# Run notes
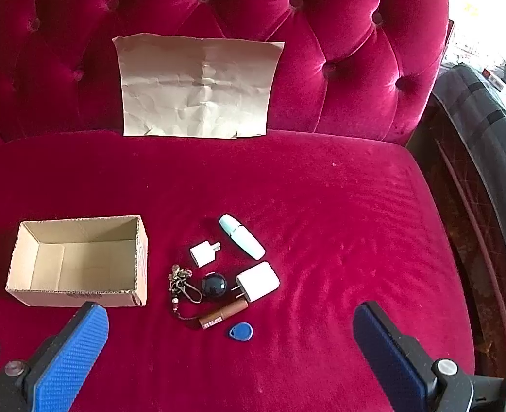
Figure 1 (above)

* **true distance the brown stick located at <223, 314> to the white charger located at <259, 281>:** 69 mm
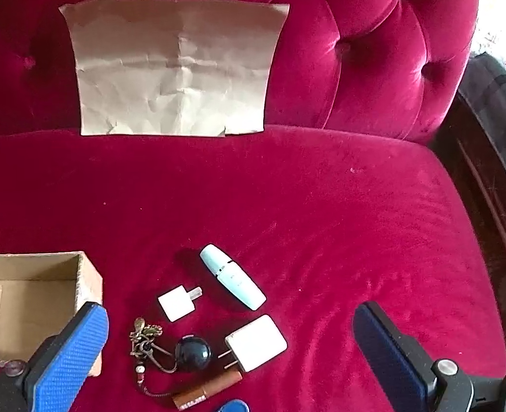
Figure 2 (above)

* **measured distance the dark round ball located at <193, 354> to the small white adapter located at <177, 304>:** 57 mm
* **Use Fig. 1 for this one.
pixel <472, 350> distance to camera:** 405 mm
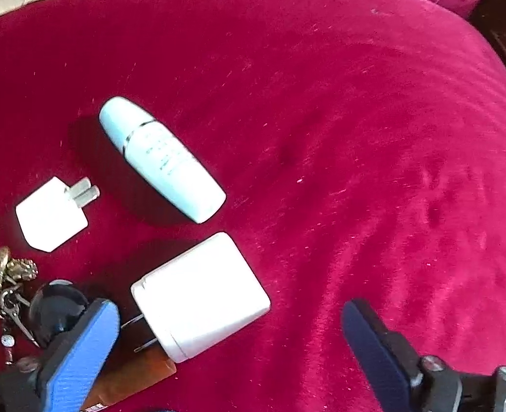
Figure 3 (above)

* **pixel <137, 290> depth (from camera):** 120 mm
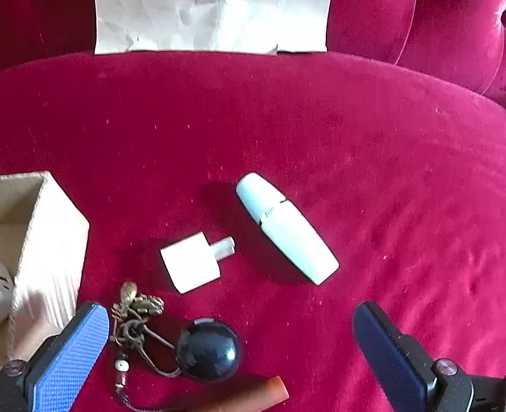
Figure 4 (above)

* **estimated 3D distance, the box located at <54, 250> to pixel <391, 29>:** 452 mm
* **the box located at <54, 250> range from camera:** 151 mm
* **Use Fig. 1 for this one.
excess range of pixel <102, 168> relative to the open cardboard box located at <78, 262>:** 118 mm
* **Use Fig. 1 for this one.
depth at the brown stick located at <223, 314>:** 400 mm
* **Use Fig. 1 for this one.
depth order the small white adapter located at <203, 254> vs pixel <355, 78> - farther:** Pixel <355, 78>
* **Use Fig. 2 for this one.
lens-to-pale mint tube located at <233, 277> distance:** 312 mm
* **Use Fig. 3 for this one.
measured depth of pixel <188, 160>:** 144 mm
